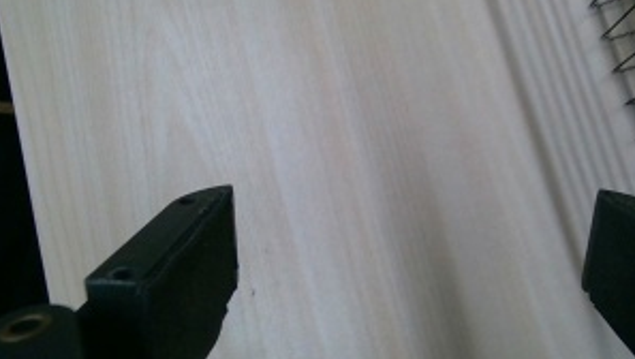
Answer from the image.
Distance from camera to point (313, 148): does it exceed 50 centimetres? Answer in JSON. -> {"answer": false}
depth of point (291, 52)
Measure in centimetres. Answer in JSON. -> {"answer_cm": 19.4}
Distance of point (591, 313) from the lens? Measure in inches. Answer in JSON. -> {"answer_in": 6.3}
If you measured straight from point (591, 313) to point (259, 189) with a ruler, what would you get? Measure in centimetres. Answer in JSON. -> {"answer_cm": 13.4}
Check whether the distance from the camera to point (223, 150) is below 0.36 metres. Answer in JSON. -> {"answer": true}
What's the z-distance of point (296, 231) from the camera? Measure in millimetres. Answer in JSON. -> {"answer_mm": 186}
